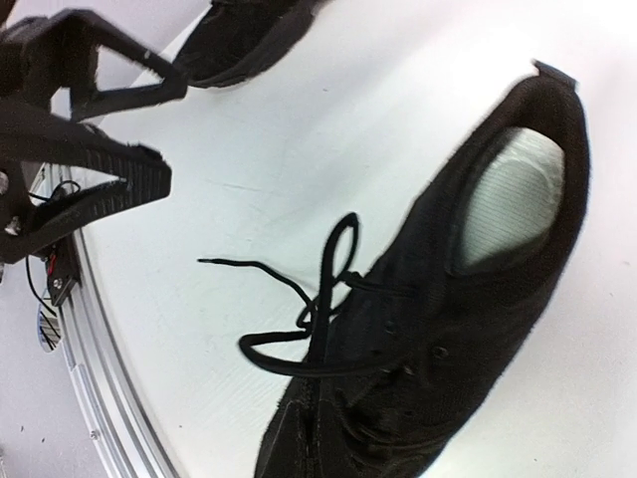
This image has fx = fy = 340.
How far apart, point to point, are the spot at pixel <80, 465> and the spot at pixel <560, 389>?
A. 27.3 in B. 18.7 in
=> B
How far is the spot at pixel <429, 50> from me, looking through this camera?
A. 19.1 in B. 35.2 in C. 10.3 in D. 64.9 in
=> C
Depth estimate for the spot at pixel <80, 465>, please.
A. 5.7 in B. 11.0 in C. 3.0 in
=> B
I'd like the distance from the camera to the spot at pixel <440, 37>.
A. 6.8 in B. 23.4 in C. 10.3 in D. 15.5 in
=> C
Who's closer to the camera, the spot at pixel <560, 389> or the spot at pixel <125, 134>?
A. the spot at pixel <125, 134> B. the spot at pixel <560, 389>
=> B
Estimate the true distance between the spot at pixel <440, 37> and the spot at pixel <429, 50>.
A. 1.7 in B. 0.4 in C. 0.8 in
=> C
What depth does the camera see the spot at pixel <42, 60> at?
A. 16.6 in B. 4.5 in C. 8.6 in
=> B
